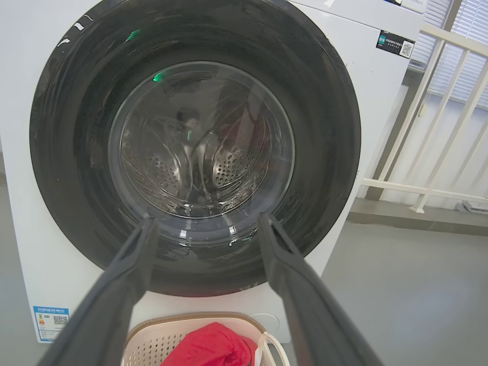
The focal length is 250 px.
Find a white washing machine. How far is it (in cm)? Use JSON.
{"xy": [186, 107], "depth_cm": 36.4}
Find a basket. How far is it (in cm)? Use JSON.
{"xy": [157, 334], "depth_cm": 46.1}
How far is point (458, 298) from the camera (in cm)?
87.5
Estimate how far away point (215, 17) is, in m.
0.283
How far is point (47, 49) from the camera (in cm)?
29.5
